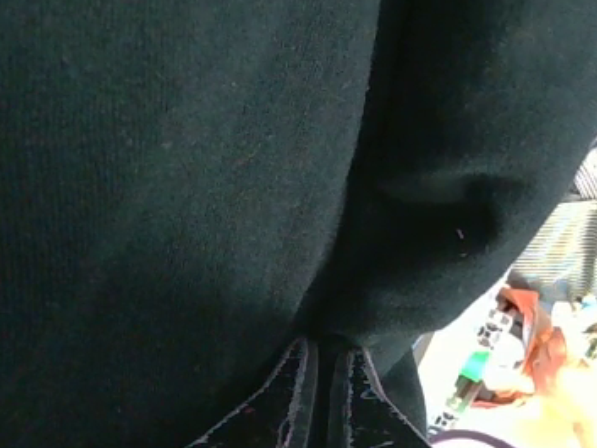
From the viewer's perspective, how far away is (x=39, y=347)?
0.09 m

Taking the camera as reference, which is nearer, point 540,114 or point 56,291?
point 56,291

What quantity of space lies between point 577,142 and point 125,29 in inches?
3.80

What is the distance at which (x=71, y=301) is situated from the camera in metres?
0.09

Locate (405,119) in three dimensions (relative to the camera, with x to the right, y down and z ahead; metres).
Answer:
(0.022, -0.021, 0.136)

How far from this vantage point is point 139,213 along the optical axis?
0.09 metres

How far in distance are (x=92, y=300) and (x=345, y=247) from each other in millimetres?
68

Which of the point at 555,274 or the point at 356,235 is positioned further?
the point at 555,274

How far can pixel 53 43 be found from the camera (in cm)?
7.4

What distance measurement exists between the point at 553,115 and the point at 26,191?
9.8 centimetres

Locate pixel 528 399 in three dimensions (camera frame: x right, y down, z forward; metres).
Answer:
(0.358, 0.274, 0.985)

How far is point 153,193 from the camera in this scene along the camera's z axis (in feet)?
0.31

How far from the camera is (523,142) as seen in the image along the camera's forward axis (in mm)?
132

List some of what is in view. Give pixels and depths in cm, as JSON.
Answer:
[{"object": "cloth", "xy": [78, 119], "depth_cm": 8.0}]

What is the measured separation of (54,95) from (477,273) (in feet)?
0.32

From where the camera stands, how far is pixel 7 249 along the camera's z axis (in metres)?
0.08

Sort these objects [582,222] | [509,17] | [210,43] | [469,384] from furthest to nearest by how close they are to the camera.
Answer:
[582,222]
[469,384]
[509,17]
[210,43]

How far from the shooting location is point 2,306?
0.08 metres
